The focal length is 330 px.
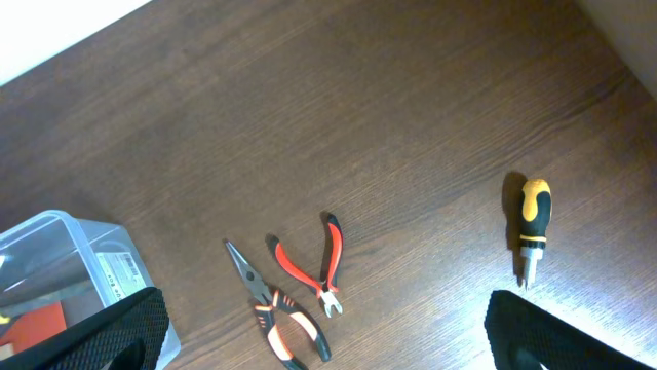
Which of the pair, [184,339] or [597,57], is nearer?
[184,339]

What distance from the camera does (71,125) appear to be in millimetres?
410

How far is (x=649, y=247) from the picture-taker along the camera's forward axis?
0.37 m

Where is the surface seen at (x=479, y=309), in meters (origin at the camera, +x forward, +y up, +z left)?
(0.365, -0.139, -0.170)

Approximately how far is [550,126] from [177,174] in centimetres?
44.9

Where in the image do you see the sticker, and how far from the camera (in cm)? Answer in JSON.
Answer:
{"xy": [126, 274], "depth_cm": 32.6}

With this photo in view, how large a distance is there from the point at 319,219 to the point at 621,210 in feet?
1.13

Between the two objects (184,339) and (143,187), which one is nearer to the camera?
(184,339)

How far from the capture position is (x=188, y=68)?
0.42 metres

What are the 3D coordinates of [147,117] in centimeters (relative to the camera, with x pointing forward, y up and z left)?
(40.8, 8.1, 22.0)

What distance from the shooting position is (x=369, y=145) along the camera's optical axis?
1.297 feet

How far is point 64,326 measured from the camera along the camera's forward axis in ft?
1.21

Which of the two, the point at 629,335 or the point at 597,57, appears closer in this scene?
the point at 629,335

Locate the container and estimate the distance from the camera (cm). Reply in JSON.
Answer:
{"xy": [98, 238], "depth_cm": 31.4}

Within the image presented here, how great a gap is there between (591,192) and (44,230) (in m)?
0.57

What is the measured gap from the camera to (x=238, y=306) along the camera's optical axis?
1.221 feet

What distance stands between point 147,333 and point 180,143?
35.3 cm

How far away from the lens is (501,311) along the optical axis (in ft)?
0.29

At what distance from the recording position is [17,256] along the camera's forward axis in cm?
32.8
